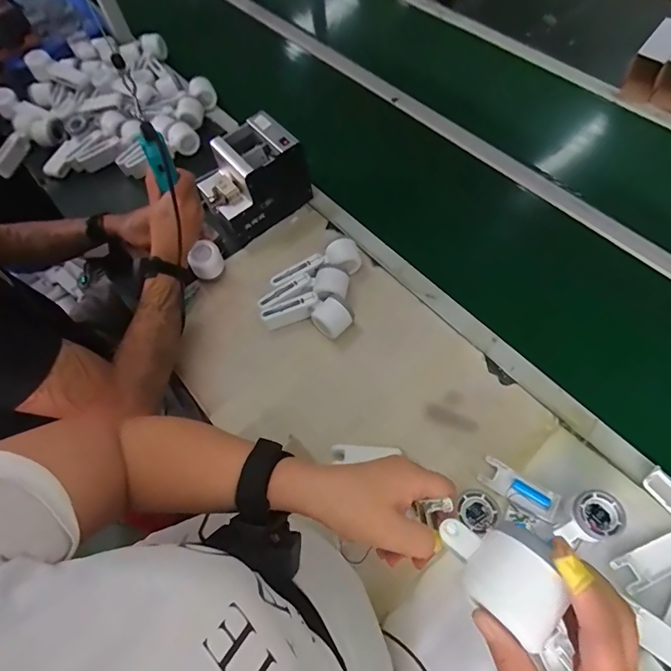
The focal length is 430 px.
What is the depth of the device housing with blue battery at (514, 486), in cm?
60.0
